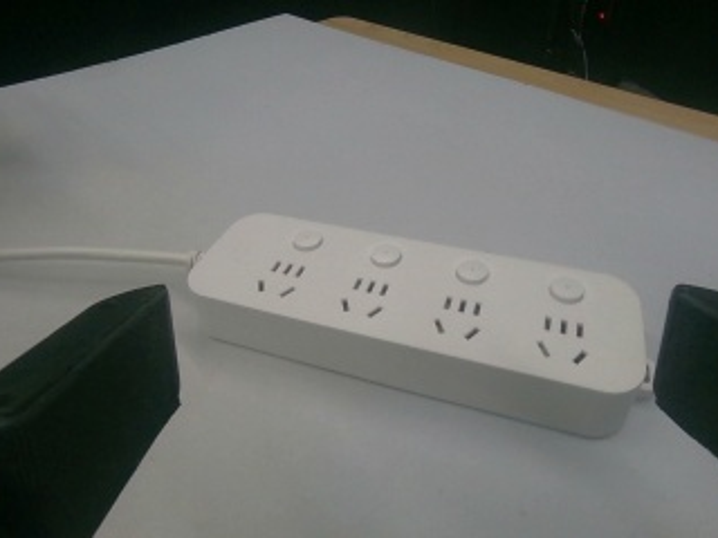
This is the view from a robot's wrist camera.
Q1. How far is the spot at (x=492, y=494) from where the picture was taken (centimeters)?
A1. 18.0 centimetres

Q2. Give me the range from the camera to the spot at (x=526, y=48). Answer in centimeters.
A2. 171.0 centimetres

Q3. Distance of the spot at (x=553, y=444) from the lens (centimeters)?
A3. 19.3 centimetres

Q4. Distance between the spot at (x=245, y=43) and the spot at (x=79, y=514) please
Answer in centimeters.
A4. 64.1 centimetres

Q5. nearer the camera? the spot at (x=245, y=43) or the spot at (x=79, y=514)
A5. the spot at (x=79, y=514)

Q6. How far does the camera sit from the spot at (x=600, y=128) (centimeters)?
A6. 39.5 centimetres

Q7. Checking: how far is the spot at (x=526, y=48) from the spot at (x=600, y=128) (centimeters)?
A7. 152.6 centimetres

